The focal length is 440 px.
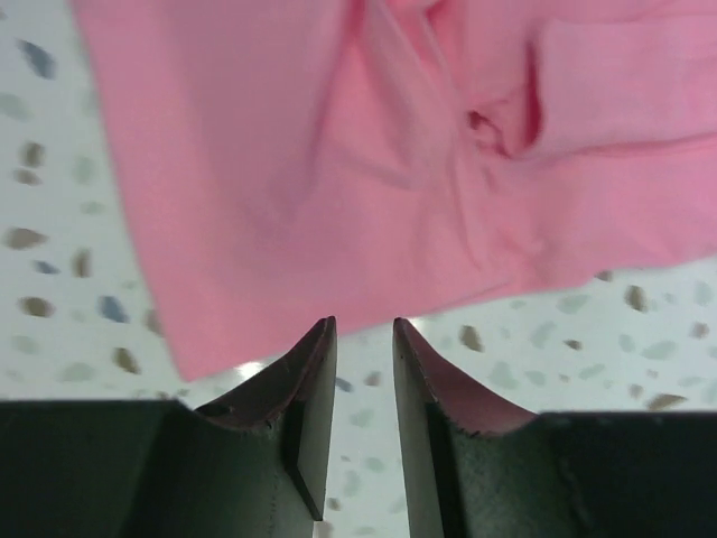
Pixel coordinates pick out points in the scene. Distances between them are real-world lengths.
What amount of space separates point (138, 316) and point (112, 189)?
73 mm

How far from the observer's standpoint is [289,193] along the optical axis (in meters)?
0.245

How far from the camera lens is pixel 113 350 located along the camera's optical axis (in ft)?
0.845

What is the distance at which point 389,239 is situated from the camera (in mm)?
255

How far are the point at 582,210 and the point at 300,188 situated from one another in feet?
0.535

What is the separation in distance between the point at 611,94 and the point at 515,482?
0.800 feet

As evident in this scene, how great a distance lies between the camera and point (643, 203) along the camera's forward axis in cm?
25.4

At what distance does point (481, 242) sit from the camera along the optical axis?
0.259m

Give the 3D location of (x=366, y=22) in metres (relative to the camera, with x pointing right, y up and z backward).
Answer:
(0.000, 0.124, -0.215)

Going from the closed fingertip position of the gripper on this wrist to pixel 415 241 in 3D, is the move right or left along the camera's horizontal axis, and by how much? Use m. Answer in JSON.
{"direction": "right", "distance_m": 0.029}

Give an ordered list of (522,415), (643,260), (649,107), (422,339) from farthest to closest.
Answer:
(643,260) → (649,107) → (422,339) → (522,415)

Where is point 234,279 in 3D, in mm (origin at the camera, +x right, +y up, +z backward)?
(-76, -2, -254)

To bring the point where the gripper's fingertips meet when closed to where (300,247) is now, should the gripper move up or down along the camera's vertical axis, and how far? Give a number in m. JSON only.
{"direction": "up", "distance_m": 0.034}

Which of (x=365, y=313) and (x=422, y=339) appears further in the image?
(x=365, y=313)

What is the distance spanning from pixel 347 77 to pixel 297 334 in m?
0.146

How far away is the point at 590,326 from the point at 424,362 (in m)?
0.217

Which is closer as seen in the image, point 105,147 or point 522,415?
point 522,415

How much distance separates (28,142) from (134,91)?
0.063m

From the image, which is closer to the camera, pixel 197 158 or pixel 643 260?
pixel 197 158

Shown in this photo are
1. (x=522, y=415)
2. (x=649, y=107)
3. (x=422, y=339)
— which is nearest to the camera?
(x=522, y=415)

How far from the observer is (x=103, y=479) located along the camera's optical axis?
0.031 meters

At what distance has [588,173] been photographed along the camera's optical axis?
0.248 metres

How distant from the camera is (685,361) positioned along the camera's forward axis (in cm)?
28.8

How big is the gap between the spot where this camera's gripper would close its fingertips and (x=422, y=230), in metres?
0.119

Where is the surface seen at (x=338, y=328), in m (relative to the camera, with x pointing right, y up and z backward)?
(-0.017, -0.032, -0.263)

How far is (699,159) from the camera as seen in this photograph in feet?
0.825

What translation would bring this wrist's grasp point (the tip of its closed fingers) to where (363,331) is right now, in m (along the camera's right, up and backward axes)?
(-0.001, -0.015, -0.117)
